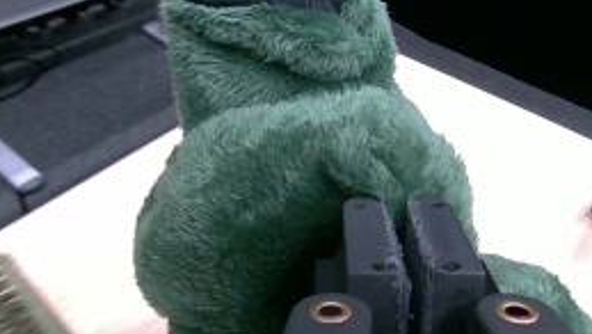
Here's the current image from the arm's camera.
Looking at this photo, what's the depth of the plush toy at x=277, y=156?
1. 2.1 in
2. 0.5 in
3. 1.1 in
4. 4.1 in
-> 4. 4.1 in
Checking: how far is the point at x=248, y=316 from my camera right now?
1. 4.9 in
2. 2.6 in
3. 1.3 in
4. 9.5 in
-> 1. 4.9 in
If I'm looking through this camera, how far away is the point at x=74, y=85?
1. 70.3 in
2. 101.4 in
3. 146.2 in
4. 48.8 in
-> 1. 70.3 in
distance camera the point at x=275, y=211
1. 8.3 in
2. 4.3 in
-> 2. 4.3 in
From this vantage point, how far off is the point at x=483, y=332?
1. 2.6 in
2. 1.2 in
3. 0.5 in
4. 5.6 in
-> 1. 2.6 in
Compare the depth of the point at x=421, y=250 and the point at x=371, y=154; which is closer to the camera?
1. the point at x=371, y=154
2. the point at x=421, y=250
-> 2. the point at x=421, y=250
